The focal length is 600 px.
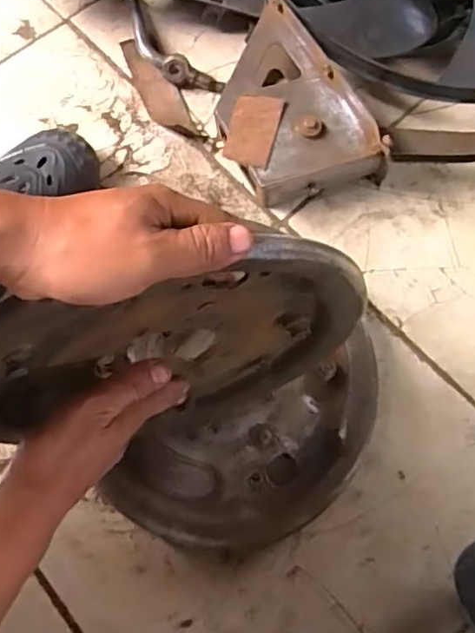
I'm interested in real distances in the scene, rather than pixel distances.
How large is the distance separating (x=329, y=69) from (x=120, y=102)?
9.98 inches

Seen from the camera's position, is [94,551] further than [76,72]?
No

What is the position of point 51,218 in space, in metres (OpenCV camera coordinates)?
(-0.089, -0.047, 0.278)

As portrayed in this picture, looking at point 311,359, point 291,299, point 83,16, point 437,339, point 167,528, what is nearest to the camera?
point 291,299

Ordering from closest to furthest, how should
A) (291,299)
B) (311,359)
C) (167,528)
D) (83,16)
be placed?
(291,299) → (311,359) → (167,528) → (83,16)

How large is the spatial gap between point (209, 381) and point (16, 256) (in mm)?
275

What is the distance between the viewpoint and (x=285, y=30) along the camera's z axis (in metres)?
0.648

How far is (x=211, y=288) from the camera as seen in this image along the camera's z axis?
380mm

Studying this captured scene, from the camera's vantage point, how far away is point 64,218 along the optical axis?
0.278 metres

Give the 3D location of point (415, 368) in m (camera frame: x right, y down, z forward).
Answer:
(0.173, 0.044, 0.649)

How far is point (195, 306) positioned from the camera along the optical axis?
39.2cm

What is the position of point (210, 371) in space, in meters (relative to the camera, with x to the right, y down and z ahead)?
(-0.023, 0.039, 0.498)

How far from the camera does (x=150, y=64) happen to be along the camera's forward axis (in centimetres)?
69.0

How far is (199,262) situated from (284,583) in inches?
15.31

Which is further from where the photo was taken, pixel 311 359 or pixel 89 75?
pixel 89 75

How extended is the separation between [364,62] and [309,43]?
2.50 inches

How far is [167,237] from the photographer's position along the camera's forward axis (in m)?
0.290

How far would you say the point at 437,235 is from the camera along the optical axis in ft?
2.249

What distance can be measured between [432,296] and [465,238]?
8.0 cm

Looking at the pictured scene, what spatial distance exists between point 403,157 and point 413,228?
3.19 inches

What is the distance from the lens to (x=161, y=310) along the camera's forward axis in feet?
1.266

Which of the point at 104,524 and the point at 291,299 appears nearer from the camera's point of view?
the point at 291,299

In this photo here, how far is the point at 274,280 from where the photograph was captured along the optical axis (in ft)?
1.267
